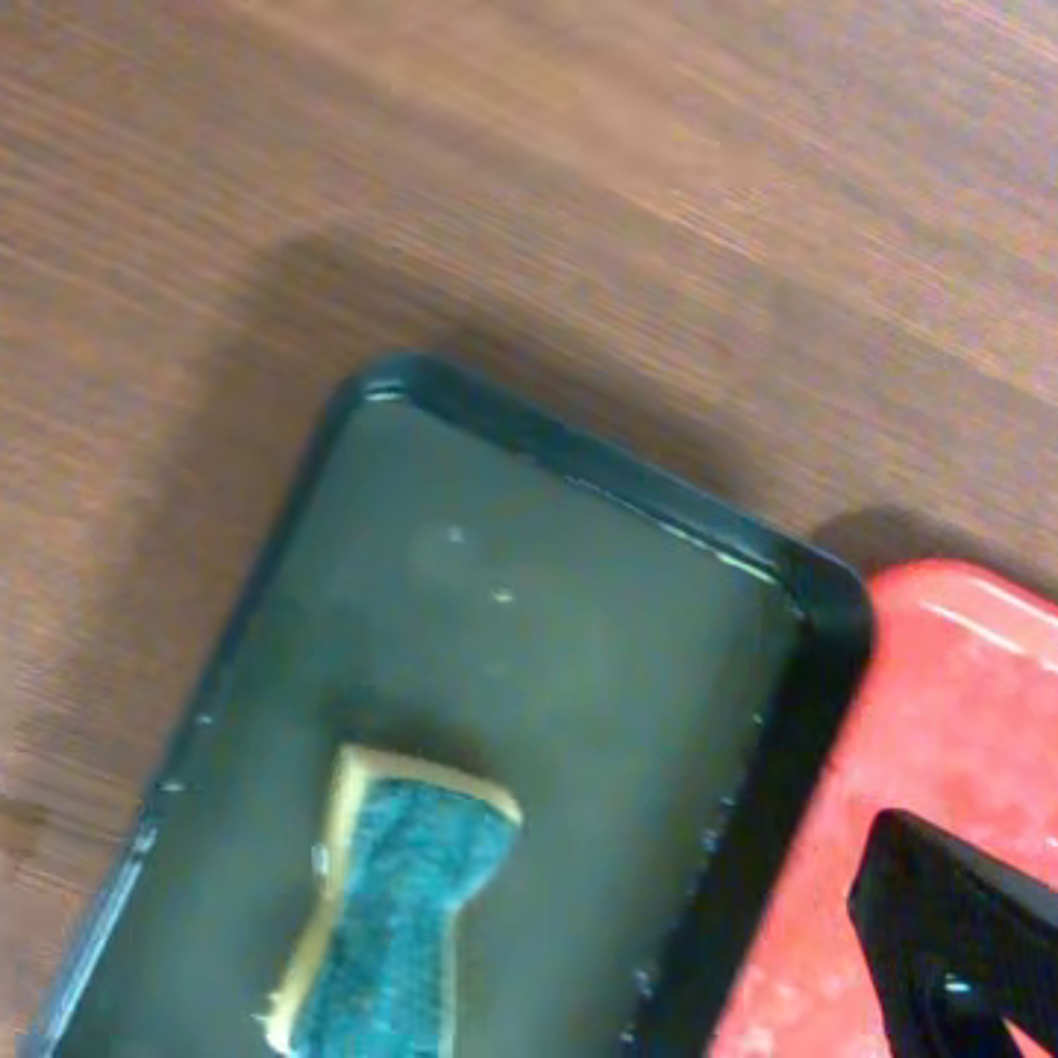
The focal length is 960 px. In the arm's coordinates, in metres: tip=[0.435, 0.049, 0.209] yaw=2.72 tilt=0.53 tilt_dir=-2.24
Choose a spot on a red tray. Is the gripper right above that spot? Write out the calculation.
Red tray: at (1027, 733)
Going straight down, the gripper lands at: (295, 670)
Error right in the picture ≈ 0.265 m
Error up in the picture ≈ -0.025 m
Picture right, in the arm's axes = (cos(yaw), sin(yaw)) = (cos(2.72), sin(2.72)) = (-0.912, 0.409)
Picture up, in the arm's axes = (-sin(yaw), cos(yaw)) = (-0.409, -0.912)
Move = error right * picture right + error up * picture up = 0.265 * (-0.912, 0.409) + (-0.025) * (-0.409, -0.912) = (-0.231, 0.131) m
Target = tip + move = (0.435, 0.049) + (-0.231, 0.131) = (0.204, 0.180) m
Length of the move = sqrt((-0.231)^2 + 0.131^2) = 0.266 m
Lined up (within 0.02 m)? 0.266 >= 0.02, so no
